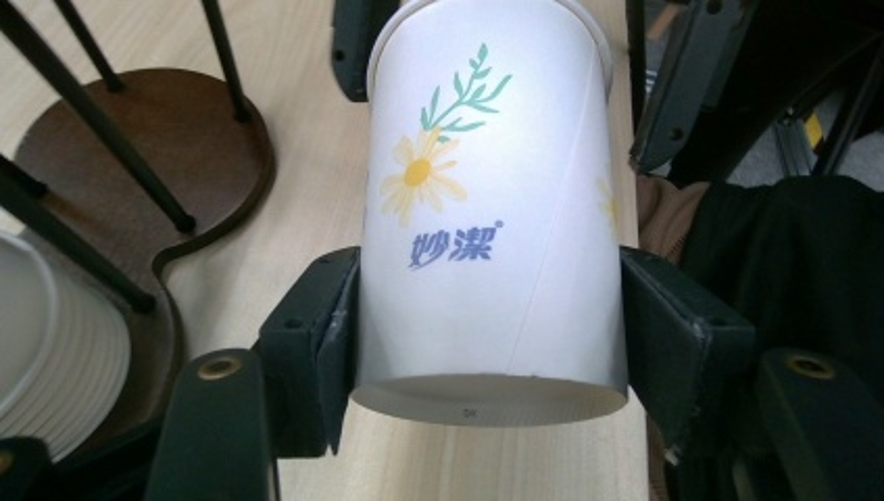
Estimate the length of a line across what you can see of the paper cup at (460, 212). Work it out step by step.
True size ≈ 4.6 cm
Endpoints: (365, 212), (614, 212)
Apparent size = 614 - 365 = 249 px
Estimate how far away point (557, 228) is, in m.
0.073
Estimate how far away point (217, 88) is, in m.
0.231
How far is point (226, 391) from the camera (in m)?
0.060
